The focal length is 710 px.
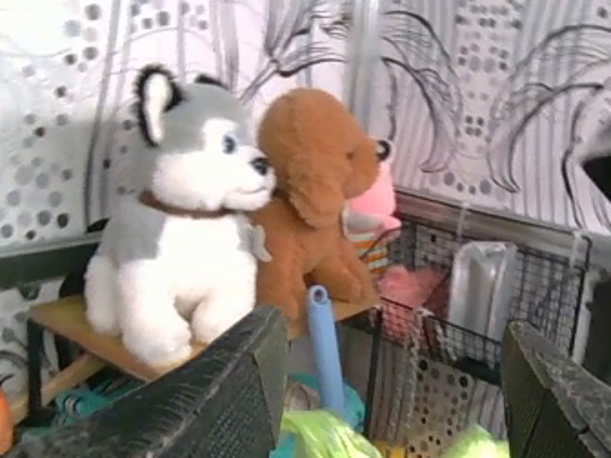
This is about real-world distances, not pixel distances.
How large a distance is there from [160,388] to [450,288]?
725 mm

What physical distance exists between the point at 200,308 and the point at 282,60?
39.6 cm

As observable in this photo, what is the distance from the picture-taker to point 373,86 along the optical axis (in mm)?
999

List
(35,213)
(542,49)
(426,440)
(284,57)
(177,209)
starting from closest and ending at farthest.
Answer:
1. (177,209)
2. (35,213)
3. (542,49)
4. (284,57)
5. (426,440)

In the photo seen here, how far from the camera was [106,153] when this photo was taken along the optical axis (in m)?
0.769

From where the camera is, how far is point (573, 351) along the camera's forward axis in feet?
2.648

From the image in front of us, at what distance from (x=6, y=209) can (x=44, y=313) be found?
105mm

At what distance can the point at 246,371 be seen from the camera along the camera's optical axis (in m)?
0.114

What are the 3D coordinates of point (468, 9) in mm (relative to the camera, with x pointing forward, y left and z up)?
(874, -204, 274)

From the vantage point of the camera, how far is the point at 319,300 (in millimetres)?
697

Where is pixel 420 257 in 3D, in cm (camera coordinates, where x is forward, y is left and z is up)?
(95.3, -15.8, -3.9)

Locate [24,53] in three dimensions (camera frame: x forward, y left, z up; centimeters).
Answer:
(68.6, 25.3, 15.9)

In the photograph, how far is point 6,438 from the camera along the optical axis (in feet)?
2.218

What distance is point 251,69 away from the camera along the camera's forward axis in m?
0.877

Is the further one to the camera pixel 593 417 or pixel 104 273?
pixel 104 273

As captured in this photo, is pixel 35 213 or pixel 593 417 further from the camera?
pixel 35 213

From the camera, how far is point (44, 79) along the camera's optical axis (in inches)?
27.74

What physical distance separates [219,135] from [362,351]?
39.6cm

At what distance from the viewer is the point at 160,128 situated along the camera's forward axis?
1.905 ft

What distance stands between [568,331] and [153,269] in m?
0.491

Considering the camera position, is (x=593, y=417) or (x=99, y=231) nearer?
(x=593, y=417)

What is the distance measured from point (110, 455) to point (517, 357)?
0.244ft

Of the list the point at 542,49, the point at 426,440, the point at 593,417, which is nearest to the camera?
the point at 593,417
